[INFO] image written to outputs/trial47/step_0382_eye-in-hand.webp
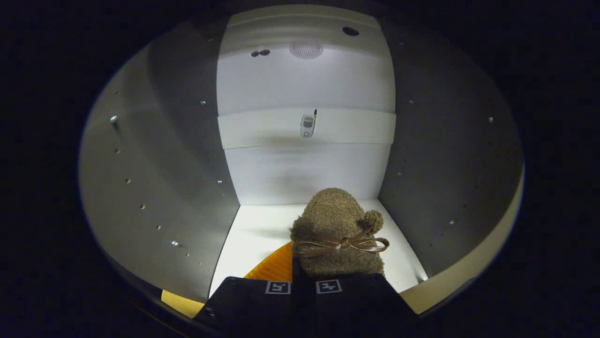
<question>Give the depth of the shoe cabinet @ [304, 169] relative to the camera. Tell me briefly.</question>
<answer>300 mm from the camera.</answer>
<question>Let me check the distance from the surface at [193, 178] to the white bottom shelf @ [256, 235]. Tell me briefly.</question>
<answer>roughly 165 mm</answer>
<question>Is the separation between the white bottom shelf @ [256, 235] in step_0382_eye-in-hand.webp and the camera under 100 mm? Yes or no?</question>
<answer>no</answer>
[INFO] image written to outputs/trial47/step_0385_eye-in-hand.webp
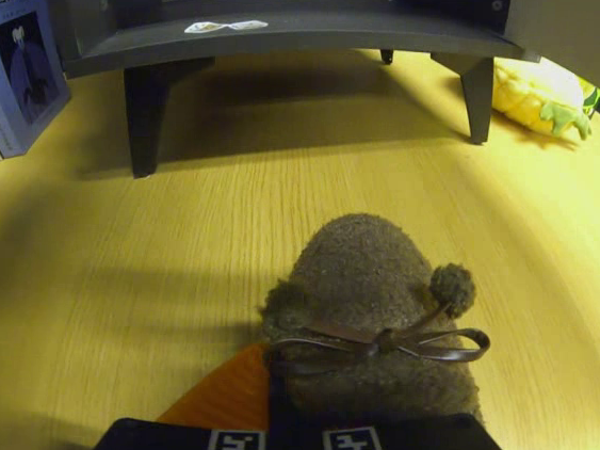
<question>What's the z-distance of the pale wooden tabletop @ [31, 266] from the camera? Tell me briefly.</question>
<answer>193 mm, roughly.</answer>
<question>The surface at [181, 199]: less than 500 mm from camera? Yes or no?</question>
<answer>yes</answer>
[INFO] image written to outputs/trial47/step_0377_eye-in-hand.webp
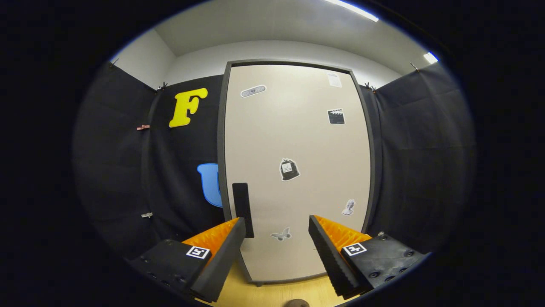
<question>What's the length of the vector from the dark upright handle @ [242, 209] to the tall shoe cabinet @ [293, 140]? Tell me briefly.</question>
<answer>~192 mm</answer>
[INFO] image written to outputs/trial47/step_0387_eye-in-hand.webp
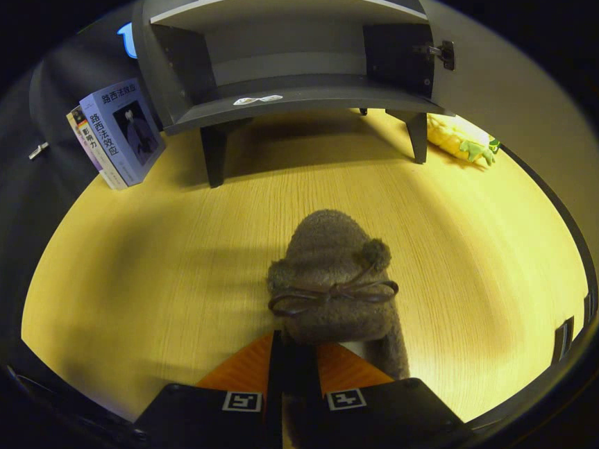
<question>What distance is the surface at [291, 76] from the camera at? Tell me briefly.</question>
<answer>The depth is 349 mm.</answer>
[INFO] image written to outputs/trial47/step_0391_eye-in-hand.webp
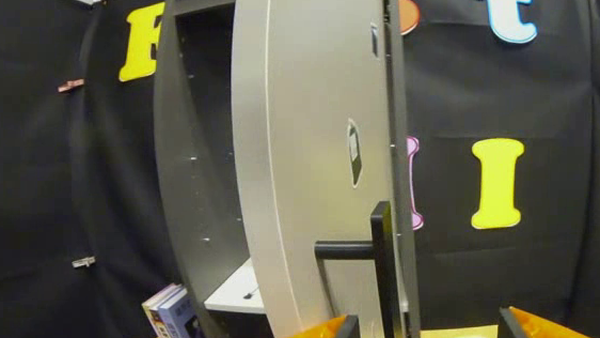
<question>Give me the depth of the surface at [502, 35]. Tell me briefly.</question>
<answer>Approximately 866 mm.</answer>
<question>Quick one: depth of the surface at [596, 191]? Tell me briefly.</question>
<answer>Maybe 832 mm.</answer>
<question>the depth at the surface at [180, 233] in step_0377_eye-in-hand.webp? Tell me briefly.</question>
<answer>Somewhere near 618 mm.</answer>
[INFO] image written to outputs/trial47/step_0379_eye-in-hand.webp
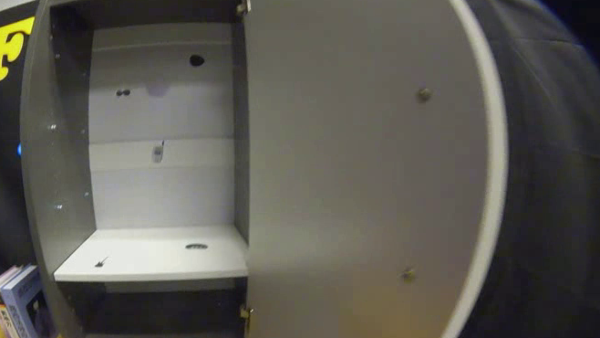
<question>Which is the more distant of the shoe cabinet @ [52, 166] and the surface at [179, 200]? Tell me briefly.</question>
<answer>The farther one is the surface at [179, 200].</answer>
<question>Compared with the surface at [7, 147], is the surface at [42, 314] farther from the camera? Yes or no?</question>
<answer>no</answer>
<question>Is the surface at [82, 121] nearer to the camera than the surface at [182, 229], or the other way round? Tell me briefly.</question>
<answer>The closer one is the surface at [82, 121].</answer>
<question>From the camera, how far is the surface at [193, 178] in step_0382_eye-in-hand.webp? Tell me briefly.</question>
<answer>Looks like 173 mm.</answer>
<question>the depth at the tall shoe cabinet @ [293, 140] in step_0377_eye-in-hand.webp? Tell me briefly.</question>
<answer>I'd estimate 280 mm.</answer>
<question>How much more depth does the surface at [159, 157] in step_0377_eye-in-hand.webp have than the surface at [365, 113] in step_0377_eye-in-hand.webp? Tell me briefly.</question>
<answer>The surface at [159, 157] in step_0377_eye-in-hand.webp is farther by 376 mm.</answer>
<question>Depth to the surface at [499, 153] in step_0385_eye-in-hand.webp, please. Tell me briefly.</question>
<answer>It's roughly 303 mm from the lens.</answer>
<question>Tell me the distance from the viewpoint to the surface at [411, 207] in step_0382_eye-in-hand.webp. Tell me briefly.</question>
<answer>The camera is 224 mm from the surface at [411, 207] in step_0382_eye-in-hand.webp.</answer>
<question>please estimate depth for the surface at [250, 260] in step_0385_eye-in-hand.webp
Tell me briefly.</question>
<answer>It's about 211 mm away.</answer>
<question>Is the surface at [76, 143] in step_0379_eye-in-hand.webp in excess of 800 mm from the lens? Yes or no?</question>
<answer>no</answer>
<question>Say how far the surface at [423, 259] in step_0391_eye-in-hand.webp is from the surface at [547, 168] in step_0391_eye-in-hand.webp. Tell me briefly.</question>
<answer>~527 mm</answer>
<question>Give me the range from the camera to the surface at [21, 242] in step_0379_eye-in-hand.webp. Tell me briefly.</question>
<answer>574 mm, roughly.</answer>
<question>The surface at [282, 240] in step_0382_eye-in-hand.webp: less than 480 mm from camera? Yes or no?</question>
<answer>yes</answer>
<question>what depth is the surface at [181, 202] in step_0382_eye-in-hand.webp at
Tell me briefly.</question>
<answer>About 140 mm.</answer>
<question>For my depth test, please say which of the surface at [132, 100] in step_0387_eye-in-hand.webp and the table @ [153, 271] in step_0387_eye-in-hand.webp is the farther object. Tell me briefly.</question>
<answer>The surface at [132, 100] in step_0387_eye-in-hand.webp, I'd say.</answer>
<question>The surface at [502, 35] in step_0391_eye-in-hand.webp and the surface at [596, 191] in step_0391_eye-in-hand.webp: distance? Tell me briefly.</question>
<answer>676 mm</answer>
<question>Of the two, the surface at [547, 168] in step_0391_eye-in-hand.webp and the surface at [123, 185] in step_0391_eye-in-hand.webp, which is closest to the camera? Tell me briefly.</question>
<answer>The surface at [547, 168] in step_0391_eye-in-hand.webp is nearer.</answer>
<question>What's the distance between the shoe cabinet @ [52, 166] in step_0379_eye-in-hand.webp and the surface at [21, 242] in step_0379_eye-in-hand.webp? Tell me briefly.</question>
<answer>Around 520 mm, point to point.</answer>
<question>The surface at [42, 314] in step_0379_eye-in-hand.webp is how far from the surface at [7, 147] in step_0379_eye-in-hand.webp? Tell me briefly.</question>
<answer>The distance is about 591 mm.</answer>
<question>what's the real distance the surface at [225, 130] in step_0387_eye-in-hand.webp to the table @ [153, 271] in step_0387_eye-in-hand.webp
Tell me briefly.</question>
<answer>roughly 222 mm</answer>
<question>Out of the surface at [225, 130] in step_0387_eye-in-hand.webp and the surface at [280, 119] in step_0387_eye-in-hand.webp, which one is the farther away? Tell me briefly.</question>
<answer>The farther one is the surface at [280, 119] in step_0387_eye-in-hand.webp.</answer>
